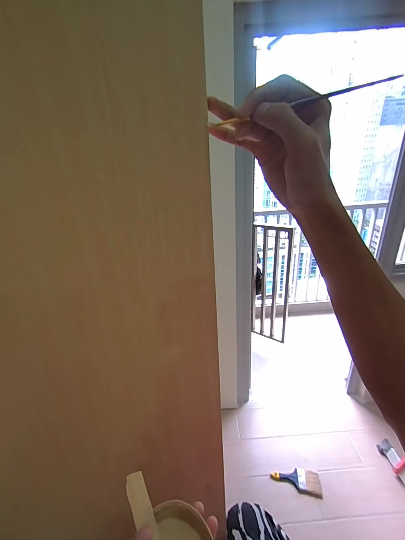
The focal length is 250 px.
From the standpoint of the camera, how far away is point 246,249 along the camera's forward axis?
130.1cm

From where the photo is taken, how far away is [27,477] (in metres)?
0.42

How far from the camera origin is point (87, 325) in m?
0.30

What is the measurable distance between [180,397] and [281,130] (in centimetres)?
35.0

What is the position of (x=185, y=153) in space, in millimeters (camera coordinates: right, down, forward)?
(-16, -107, 229)

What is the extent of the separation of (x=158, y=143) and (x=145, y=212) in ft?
0.21

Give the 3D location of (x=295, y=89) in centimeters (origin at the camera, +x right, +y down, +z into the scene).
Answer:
(7.7, -14.9, 20.6)

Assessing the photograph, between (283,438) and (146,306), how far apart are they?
1560 millimetres

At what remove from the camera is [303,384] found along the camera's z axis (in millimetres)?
1897

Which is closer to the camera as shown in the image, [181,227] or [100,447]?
[181,227]

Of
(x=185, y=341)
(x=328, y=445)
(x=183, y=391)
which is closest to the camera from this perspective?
(x=185, y=341)

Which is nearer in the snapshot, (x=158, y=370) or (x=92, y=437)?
(x=158, y=370)

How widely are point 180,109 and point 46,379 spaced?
360 mm

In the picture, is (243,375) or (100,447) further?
(243,375)

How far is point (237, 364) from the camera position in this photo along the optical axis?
1.51m

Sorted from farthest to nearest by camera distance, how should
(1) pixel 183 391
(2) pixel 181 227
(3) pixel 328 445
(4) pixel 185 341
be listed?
(3) pixel 328 445, (1) pixel 183 391, (4) pixel 185 341, (2) pixel 181 227

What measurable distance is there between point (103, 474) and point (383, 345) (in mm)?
460

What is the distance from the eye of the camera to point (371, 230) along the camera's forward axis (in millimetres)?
2213

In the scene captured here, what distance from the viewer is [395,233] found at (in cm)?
127.1

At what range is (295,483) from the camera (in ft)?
4.10

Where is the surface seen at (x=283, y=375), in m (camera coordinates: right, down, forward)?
(0.645, 0.837, 1.974)

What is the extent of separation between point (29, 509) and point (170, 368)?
41.5 centimetres

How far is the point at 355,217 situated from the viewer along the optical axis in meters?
2.25
